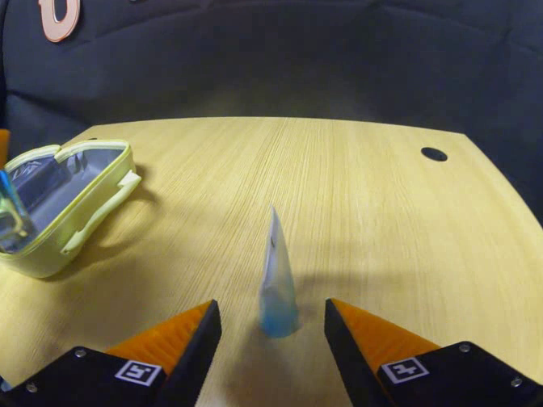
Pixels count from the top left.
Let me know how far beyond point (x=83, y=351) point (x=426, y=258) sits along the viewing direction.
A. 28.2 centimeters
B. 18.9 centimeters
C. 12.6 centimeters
B
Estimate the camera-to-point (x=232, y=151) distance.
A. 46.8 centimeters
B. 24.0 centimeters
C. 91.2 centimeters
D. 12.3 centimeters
A
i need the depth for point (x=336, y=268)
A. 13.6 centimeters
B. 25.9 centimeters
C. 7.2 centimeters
B
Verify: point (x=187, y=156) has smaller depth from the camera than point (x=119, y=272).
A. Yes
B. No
B
